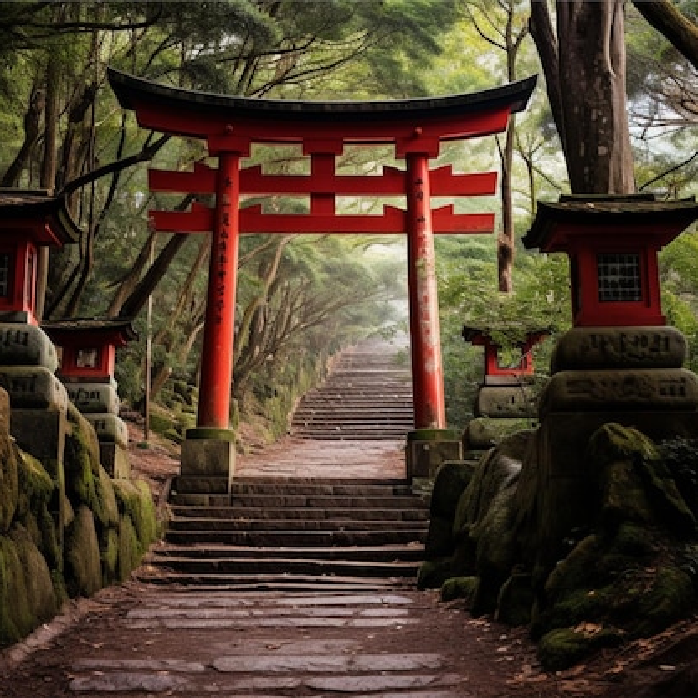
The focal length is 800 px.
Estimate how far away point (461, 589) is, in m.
7.27
